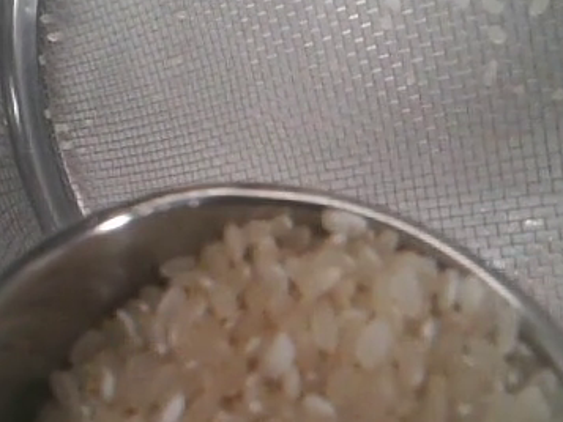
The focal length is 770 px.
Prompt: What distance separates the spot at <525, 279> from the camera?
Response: Approximately 17.8 cm

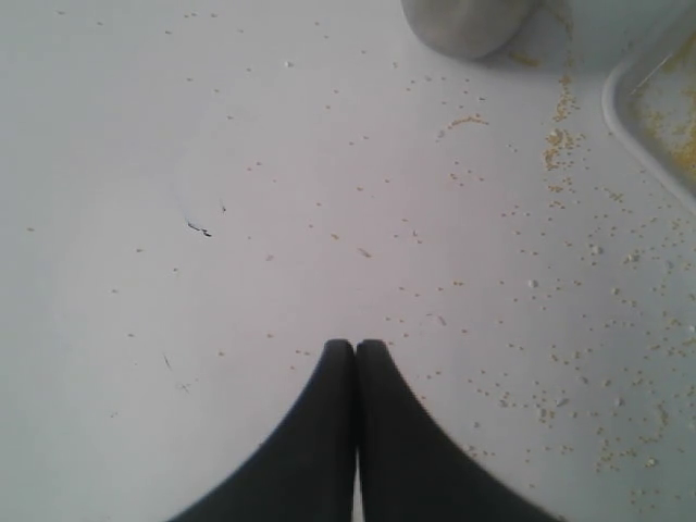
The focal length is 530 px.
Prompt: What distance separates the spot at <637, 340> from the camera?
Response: Approximately 29.0 cm

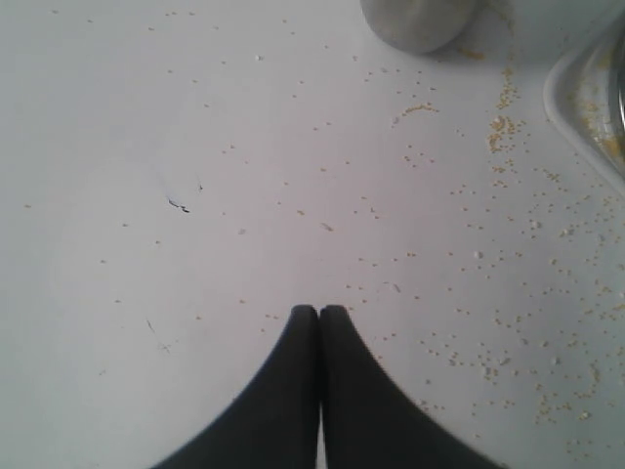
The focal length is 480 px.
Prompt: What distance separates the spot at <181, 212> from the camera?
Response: Approximately 28.6 cm

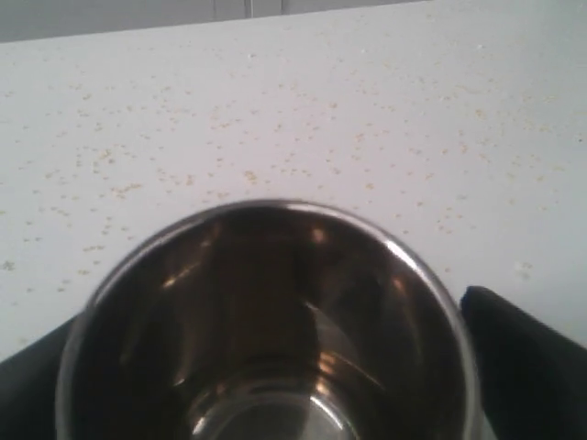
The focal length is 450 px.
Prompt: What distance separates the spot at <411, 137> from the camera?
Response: Approximately 25.7 cm

